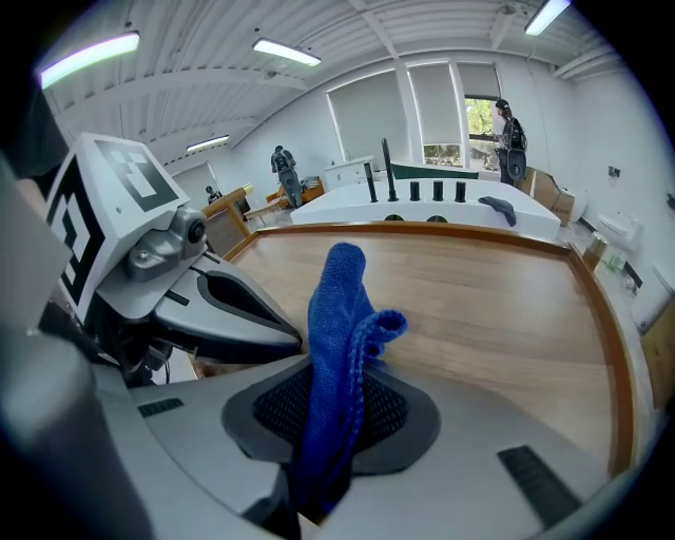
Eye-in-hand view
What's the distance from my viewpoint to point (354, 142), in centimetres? 283.7 centimetres.
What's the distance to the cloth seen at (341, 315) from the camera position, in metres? 0.096 metres.
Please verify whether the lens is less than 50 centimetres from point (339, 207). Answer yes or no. No.
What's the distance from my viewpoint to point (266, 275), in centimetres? 24.8 centimetres.
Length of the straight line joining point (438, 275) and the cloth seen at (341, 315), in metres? 0.112 metres.
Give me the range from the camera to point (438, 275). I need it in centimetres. 14.2 centimetres.
